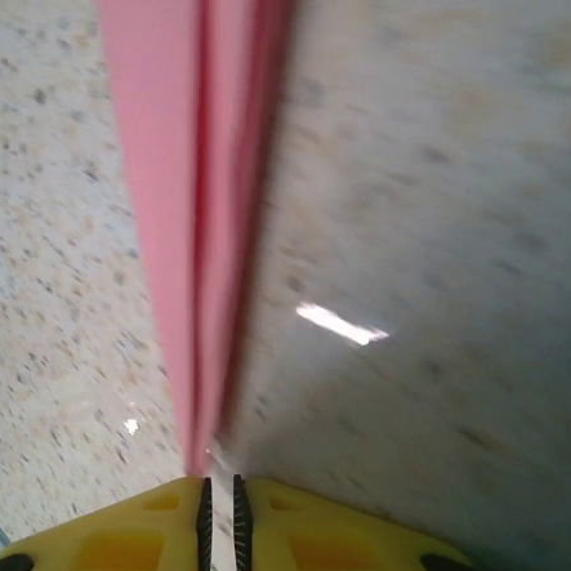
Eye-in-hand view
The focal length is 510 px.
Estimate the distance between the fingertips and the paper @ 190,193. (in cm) 5.6 centimeters
